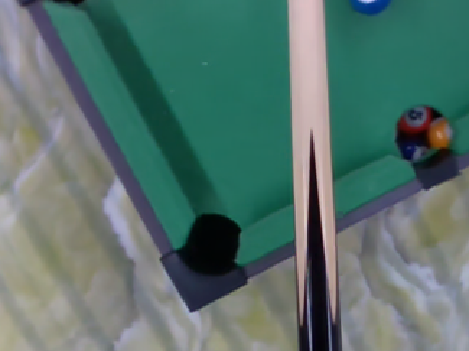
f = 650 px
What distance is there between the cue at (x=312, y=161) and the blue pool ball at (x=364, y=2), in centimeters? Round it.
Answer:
approx. 22 cm
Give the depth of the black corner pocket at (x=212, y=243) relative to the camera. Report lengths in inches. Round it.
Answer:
approx. 16 in
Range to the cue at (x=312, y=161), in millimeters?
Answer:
approx. 172 mm
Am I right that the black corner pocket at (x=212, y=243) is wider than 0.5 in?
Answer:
yes
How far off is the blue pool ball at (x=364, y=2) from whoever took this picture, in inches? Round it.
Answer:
approx. 14 in
